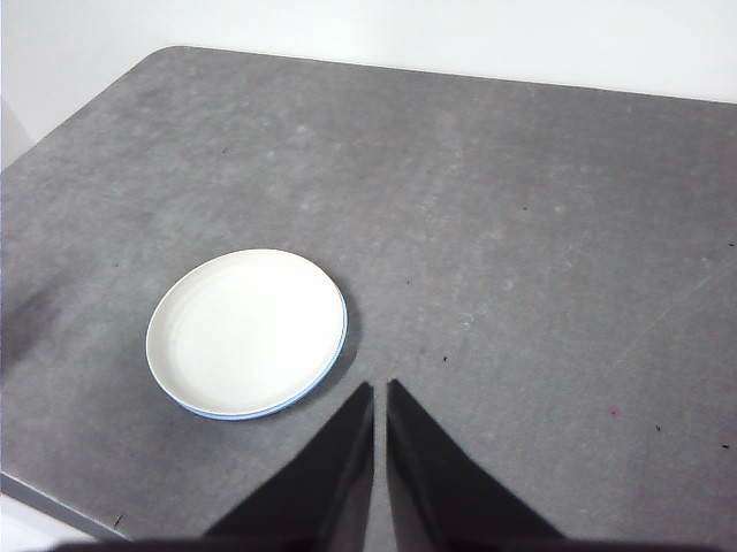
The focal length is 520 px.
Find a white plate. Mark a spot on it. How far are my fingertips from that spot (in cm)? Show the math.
Where the fingertips would meet: pixel (381, 398), depth ≈ 12.3 cm
White plate: pixel (247, 332), depth ≈ 55.6 cm
Ahead = object depth - fingertip depth = 55.6 - 12.3 = 43.3 cm
Right of the fingertips ≈ -14.1 cm
Down from the fingertips ≈ 3.4 cm
Straight-line distance = √(ahead² + right² + down²) = √(43.3² + (-14.1)² + 3.4²) = 45.7 cm
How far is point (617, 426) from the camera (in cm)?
46.0
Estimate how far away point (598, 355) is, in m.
0.505
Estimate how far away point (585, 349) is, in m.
0.511
